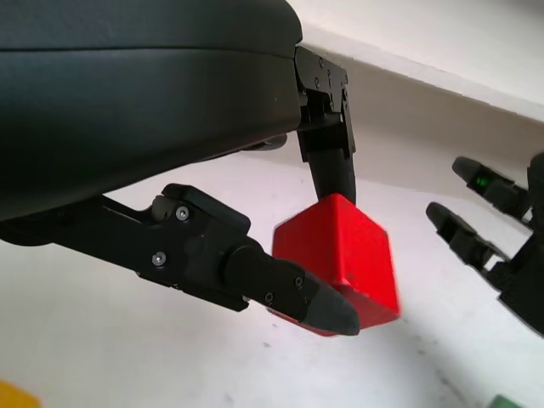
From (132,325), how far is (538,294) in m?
0.271

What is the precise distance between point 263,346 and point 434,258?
284 millimetres

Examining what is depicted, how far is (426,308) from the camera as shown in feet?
1.091

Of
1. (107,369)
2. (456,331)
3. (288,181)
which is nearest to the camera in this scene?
(107,369)

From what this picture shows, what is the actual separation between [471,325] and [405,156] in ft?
0.919

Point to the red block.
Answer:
[344, 256]

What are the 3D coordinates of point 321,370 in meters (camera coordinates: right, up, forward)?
(0.035, -0.119, 0.234)

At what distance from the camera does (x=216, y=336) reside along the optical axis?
22.7 cm

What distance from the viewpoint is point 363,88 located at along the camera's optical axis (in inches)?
18.40

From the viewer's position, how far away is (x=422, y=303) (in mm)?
336

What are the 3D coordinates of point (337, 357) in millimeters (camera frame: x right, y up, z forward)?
(50, -117, 247)

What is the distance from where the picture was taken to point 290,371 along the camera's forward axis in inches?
8.80

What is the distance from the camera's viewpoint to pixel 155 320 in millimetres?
227

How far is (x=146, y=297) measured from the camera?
0.789 ft

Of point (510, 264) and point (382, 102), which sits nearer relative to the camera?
point (510, 264)

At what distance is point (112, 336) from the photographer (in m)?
0.210

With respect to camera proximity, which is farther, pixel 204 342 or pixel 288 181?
pixel 288 181

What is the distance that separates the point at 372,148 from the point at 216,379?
40.7cm
